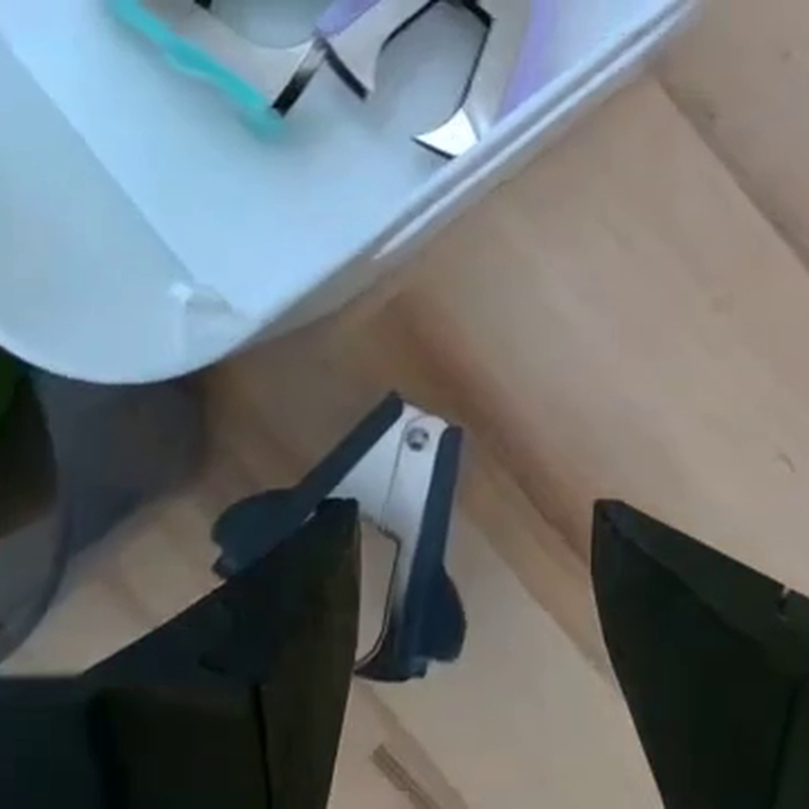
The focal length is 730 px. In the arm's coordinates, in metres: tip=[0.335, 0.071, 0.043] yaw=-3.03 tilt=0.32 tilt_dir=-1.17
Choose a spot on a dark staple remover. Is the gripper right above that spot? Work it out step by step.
Dark staple remover: pixel (396, 533)
Spot straight below the gripper: (484, 485)
Error right in the image ≈ -0.018 m
Error up in the image ≈ -0.007 m
Image right, in the arm's axes = (cos(yaw), sin(yaw)) = (cos(-3.03), sin(-3.03)) = (-0.994, -0.111)
Image up, in the arm's axes = (-sin(yaw), cos(yaw)) = (0.111, -0.994)
Move = error right × image right + error up × image up = -0.018 × (-0.994, -0.111) + (-0.007) × (0.111, -0.994) = (0.017, 0.009) m
New position = tip + move = (0.335, 0.071) + (0.017, 0.009) = (0.352, 0.080) m
Distance to move = √(0.017² + 0.009²) = 0.019 m
Lined up (within 0.02 m)? 0.019 < 0.02, so yes
